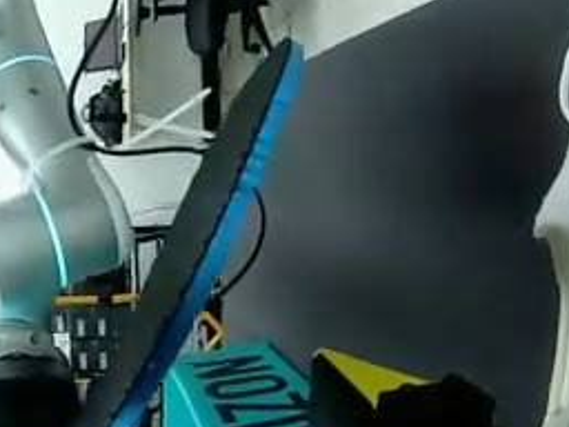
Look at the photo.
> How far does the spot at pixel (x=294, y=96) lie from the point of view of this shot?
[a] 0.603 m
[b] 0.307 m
[a]
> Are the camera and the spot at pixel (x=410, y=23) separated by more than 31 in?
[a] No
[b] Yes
[a]
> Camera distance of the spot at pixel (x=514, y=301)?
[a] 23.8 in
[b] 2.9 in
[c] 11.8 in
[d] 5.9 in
[c]
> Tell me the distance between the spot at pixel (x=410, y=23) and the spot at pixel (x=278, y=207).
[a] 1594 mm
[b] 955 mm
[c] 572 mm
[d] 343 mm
[d]
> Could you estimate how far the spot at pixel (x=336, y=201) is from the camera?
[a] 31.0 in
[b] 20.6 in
[b]
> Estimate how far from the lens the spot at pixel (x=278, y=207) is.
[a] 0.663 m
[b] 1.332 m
[a]
